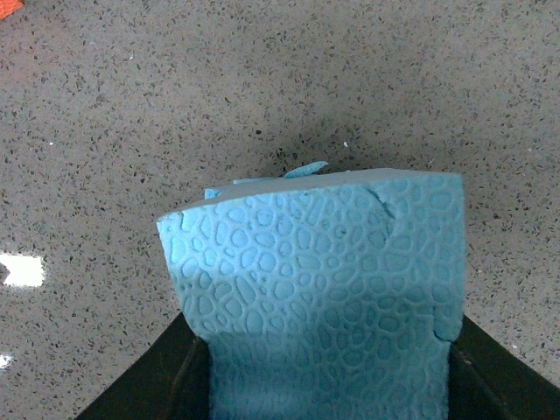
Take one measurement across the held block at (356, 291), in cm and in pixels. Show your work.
Real size ≈ 5.8 cm
Edge pixels: (175, 291), (464, 291)
Apparent size = 464 - 175 = 289 px
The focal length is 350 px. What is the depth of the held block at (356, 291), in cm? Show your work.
Distance from the camera = focal length · real size / apparent size = 350 · 5.8 / 289 = 7.0 cm
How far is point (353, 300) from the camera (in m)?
0.069
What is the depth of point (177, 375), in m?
0.062
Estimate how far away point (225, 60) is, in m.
0.194
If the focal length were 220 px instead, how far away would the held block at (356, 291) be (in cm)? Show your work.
Distance from the camera = focal length · real size / apparent size = 220 · 5.8 / 289 = 4.4 cm
